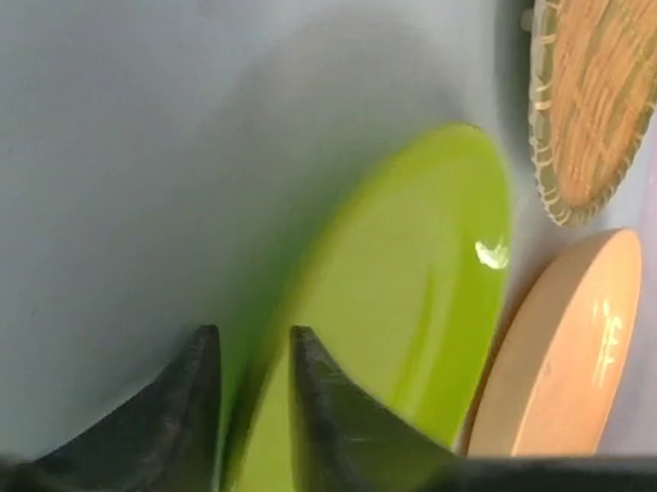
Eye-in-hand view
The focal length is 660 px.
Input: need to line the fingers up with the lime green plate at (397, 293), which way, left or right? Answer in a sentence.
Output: Measured against the claw, the lime green plate lies right.
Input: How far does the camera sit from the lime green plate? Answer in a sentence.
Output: The depth of the lime green plate is 8.2 inches.
